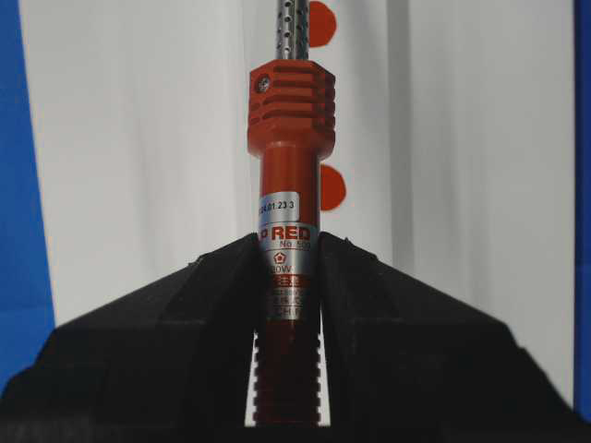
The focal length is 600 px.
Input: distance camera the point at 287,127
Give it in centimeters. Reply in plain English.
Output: Relative to the camera, the point at 287,127 sits at a depth of 15.1 centimeters.
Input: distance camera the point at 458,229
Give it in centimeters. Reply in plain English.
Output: The distance from the camera to the point at 458,229 is 26.9 centimeters.
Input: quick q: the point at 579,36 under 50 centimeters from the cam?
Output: yep
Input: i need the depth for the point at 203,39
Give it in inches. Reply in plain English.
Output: The distance between the lens and the point at 203,39 is 9.9 inches.
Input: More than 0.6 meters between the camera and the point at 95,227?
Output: nope
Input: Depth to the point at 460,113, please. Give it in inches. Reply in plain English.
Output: Along the camera's viewing axis, the point at 460,113 is 10.4 inches out.
